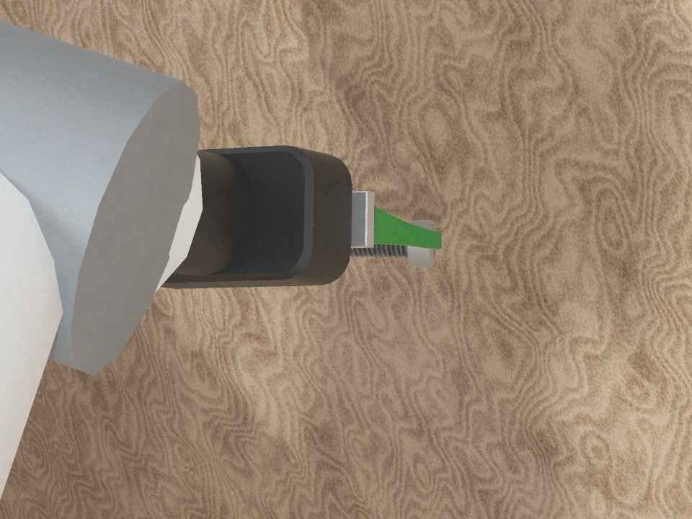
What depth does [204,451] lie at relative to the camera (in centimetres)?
148.8

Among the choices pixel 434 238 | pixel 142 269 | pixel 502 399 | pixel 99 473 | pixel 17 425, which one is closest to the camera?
pixel 17 425

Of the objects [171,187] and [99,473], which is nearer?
[171,187]

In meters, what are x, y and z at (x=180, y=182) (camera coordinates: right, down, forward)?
(-0.054, -0.025, 0.929)

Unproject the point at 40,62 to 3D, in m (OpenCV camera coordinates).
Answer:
(-0.094, -0.061, 0.879)

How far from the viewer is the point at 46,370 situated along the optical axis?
163.1cm

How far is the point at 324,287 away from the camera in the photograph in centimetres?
130.5

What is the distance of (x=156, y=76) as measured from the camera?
89.0 cm

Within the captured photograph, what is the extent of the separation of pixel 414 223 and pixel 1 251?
31.4cm

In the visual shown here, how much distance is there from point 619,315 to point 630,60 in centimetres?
11.7

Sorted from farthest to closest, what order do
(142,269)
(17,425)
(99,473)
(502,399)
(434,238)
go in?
(99,473), (502,399), (434,238), (142,269), (17,425)

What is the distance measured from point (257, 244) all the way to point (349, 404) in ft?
1.069

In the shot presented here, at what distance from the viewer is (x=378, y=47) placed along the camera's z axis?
3.881 feet

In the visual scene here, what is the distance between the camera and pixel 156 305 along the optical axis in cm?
146.8

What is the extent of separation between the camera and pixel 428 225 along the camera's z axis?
1122 mm

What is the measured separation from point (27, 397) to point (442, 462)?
468 millimetres

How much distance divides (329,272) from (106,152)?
18.0 centimetres

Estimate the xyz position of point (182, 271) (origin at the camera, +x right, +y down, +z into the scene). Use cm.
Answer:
(-5.7, 0.4, 100.3)

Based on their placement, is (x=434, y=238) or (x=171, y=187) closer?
(x=171, y=187)

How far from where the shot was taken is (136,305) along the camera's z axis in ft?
3.042

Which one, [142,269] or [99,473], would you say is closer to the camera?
[142,269]

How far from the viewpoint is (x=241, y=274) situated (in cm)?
101.5

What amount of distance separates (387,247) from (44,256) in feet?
0.963
